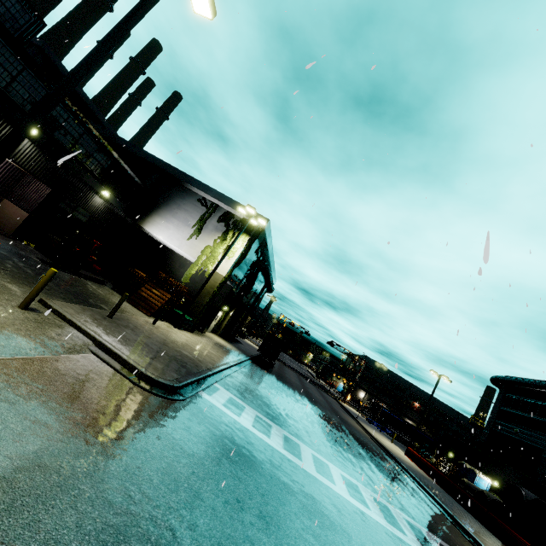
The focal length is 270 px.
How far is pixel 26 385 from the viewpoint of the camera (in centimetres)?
515

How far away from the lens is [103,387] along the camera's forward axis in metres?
6.70

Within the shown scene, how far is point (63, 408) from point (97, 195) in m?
17.9

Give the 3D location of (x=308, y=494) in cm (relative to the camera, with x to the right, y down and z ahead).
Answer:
(103, 642, 791)

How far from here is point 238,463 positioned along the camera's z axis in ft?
23.5

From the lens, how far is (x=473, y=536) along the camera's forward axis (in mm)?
13914

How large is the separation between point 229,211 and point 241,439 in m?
18.2

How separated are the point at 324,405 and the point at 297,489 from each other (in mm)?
25637

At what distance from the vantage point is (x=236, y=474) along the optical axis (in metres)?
6.61

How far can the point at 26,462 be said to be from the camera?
12.3 feet

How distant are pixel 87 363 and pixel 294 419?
12.2 meters

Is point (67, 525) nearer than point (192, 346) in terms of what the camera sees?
Yes

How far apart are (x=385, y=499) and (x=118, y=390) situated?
39.9 feet

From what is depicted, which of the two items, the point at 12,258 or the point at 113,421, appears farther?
the point at 12,258

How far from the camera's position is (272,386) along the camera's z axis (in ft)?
71.6

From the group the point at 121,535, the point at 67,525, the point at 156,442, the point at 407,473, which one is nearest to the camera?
the point at 67,525

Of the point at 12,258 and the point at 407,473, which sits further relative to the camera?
the point at 407,473

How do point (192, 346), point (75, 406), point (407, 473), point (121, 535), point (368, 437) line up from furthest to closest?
point (368, 437)
point (407, 473)
point (192, 346)
point (75, 406)
point (121, 535)

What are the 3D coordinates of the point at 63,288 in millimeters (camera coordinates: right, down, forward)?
(-9284, 700, 12102)

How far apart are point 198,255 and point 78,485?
1923 cm

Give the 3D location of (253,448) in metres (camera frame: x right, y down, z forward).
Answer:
(-0.61, 5.55, 8.64)

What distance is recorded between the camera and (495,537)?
55.5 feet

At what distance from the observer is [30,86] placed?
12.9 metres
